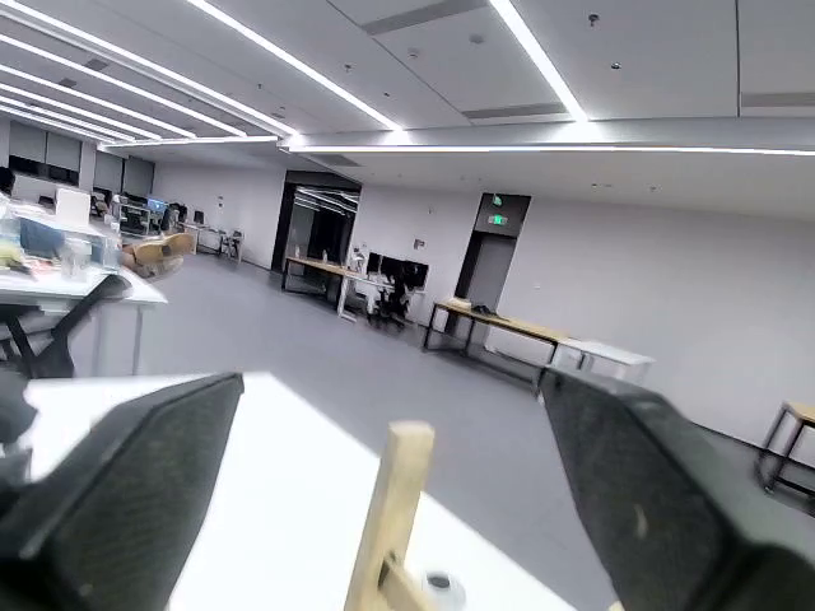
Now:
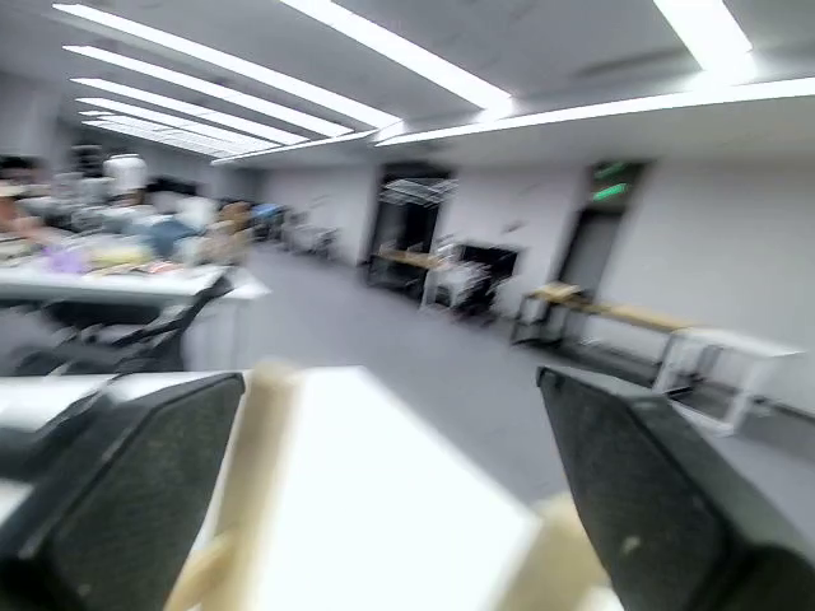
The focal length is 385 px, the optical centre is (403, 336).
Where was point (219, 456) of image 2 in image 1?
on the gripper
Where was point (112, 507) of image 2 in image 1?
on the gripper
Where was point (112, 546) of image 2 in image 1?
on the gripper
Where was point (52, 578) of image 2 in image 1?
on the gripper
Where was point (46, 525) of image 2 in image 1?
on the gripper
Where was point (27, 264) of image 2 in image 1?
out of view
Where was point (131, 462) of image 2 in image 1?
on the gripper
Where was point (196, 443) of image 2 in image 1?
on the gripper
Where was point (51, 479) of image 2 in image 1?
on the gripper
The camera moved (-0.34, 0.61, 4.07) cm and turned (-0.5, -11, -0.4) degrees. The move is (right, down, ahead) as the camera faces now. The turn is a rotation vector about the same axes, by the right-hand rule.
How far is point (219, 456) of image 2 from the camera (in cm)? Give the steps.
Match in image 1: it moves with the camera, so can't triangulate
Depth: about 8.7 cm
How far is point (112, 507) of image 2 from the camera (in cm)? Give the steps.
Match in image 1: it moves with the camera, so can't triangulate
Depth: about 5.6 cm
